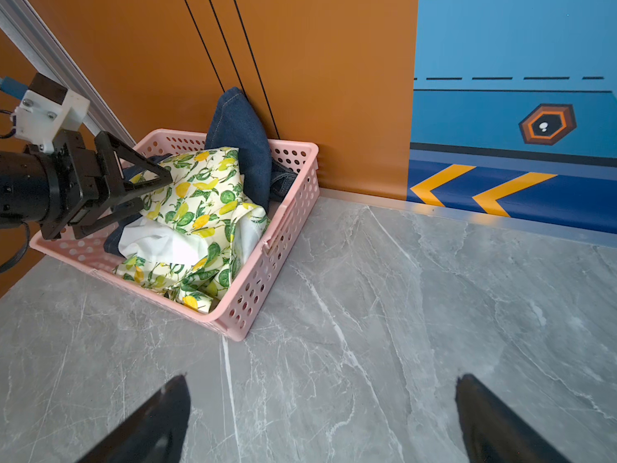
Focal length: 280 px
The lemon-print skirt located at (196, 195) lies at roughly 35.2 centimetres from the camera.
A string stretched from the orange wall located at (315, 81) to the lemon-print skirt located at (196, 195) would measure 19.9 centimetres.
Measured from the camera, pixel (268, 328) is 33.0 centimetres away.
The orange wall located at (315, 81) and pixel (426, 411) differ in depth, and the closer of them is pixel (426, 411).
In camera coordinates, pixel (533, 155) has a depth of 29.9 centimetres.
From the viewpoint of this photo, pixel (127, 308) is 39.6 centimetres away.
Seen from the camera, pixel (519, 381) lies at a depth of 24.2 centimetres.
